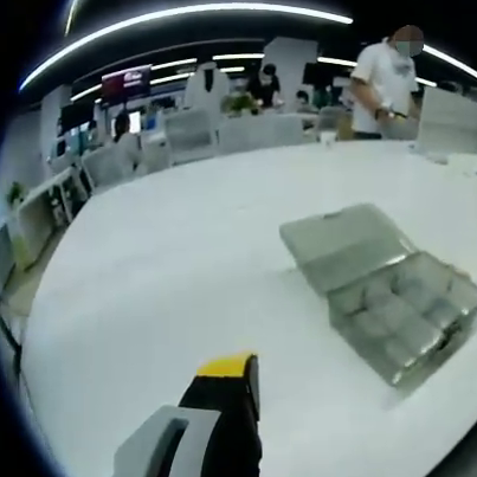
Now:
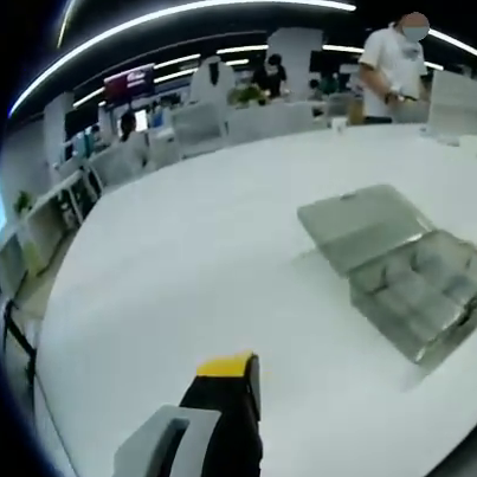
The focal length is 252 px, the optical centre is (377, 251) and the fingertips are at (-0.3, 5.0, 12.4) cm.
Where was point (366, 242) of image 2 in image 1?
[347, 262]
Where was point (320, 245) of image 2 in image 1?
[301, 265]
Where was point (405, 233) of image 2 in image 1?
[387, 255]
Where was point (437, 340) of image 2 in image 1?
[417, 363]
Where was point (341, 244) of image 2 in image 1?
[322, 264]
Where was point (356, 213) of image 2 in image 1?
[338, 233]
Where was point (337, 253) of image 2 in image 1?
[318, 274]
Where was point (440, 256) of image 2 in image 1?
[422, 278]
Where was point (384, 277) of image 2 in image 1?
[363, 299]
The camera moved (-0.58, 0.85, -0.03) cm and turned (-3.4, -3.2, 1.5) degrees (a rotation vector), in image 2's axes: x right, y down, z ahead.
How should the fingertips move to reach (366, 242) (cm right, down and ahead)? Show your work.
Same point in image 1: (347, 262)
Lens distortion: small
With the camera's turn undone = (347, 262) rotated by (3.4, 3.2, -1.5) degrees = (361, 248)
Disparity in y = 248 - 242 = 6 px, too small to triangulate
Depth by eye ≈ 32.5 cm
Right of the camera ≈ -1.5 cm
Down from the camera ≈ -1.3 cm
From the fingertips = (right, down, depth) - fingertips = (-1.5, -1.3, 32.5) - (-0.3, 5.0, 12.4) = (-1.2, -6.3, 20.1) cm
Between the fingers? no
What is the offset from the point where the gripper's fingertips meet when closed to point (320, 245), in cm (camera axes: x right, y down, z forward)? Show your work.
Same point in image 1: (301, 265)
Lens distortion: small
With the camera's turn undone = (301, 265) rotated by (3.4, 3.2, -1.5) degrees = (316, 252)
Disparity in y = 252 - 245 = 7 px, too small to triangulate
Depth by eye ≈ 29.4 cm
Right of the camera ≈ -6.8 cm
Down from the camera ≈ -0.8 cm
From the fingertips = (right, down, depth) - fingertips = (-6.8, -0.8, 29.4) - (-0.3, 5.0, 12.4) = (-6.5, -5.8, 17.0) cm
Between the fingers? no
